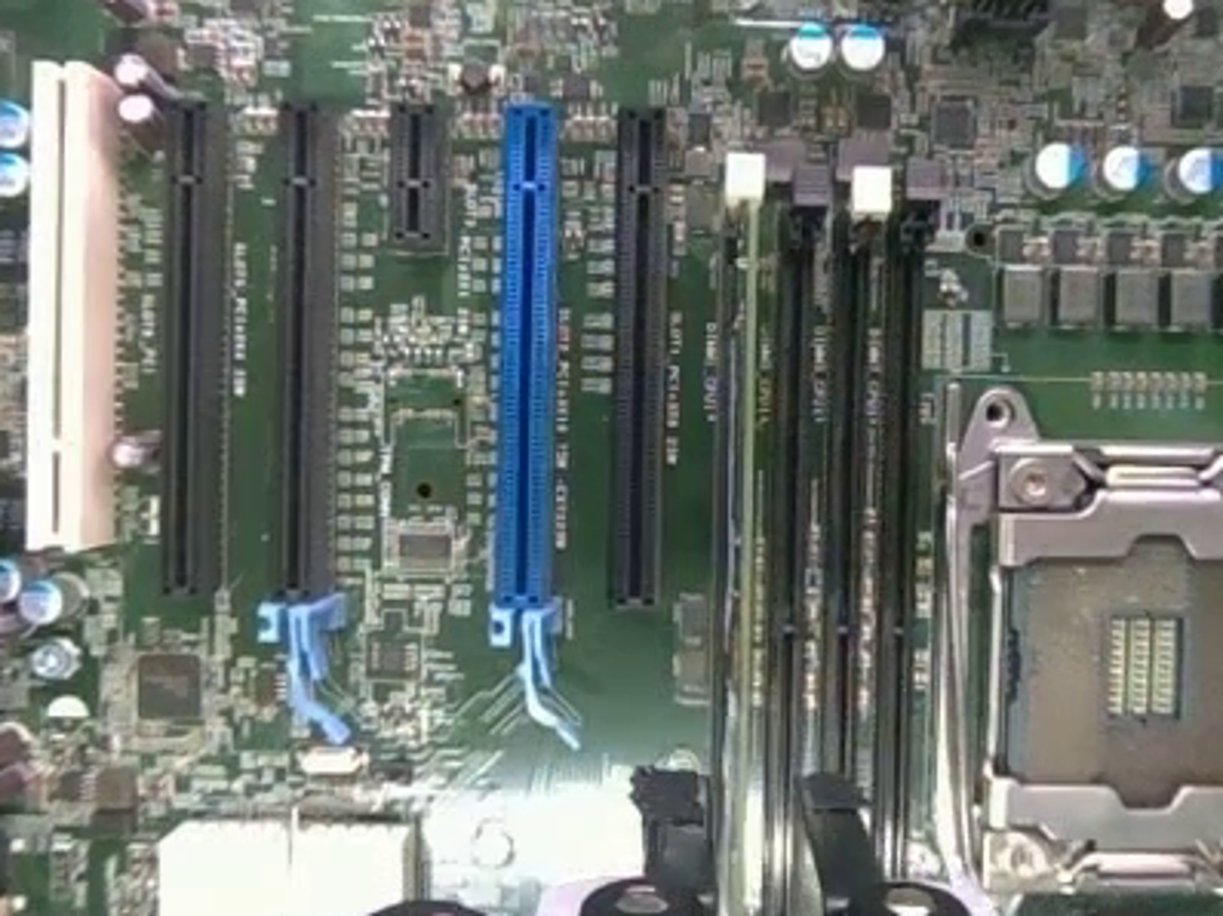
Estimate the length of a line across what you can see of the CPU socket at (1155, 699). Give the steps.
Real size ≈ 8.2 cm
Edge pixels: (1150, 889), (1163, 446)
Apparent size = √((1163 - 1150)² + (889 - 446)²) = 443 px
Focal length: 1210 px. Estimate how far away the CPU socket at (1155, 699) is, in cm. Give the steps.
Depth = focal length × real size / apparent size = 1210 × 8.2 / 443 = 22.4 cm
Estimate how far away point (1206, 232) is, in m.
0.227
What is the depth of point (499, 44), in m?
0.225
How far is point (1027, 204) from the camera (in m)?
0.227
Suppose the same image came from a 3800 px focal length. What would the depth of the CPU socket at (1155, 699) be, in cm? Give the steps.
Depth = focal length × real size / apparent size = 3800 × 8.2 / 443 = 70.3 cm
